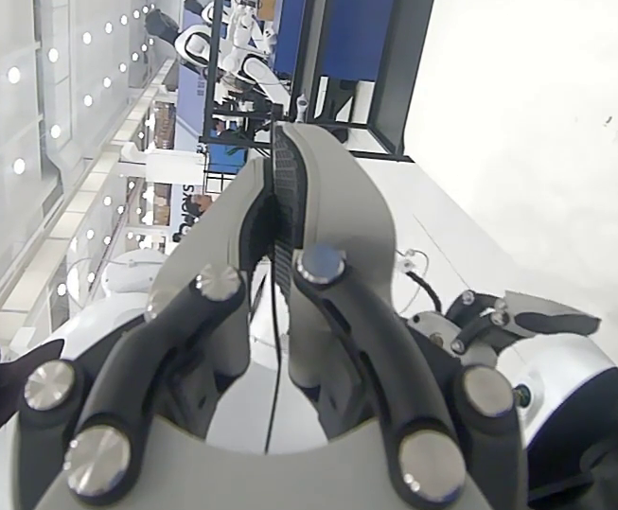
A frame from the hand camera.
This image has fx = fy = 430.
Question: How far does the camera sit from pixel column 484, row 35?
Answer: Roughly 616 millimetres.

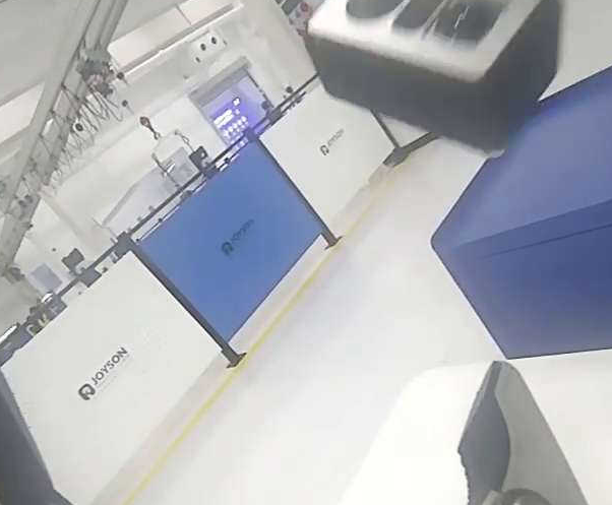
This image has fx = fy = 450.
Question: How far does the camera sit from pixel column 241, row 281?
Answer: Roughly 2955 millimetres.

